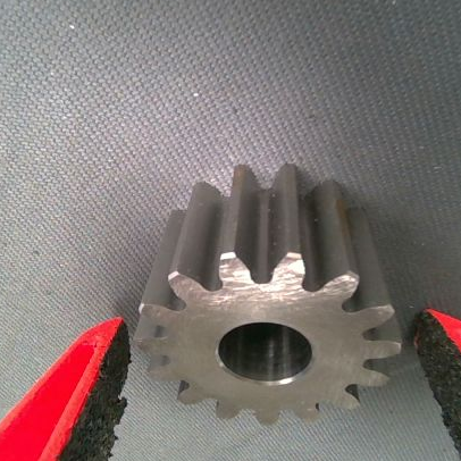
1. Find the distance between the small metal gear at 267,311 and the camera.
The estimated depth of the small metal gear at 267,311 from the camera is 68 millimetres.
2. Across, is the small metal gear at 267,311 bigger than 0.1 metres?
no
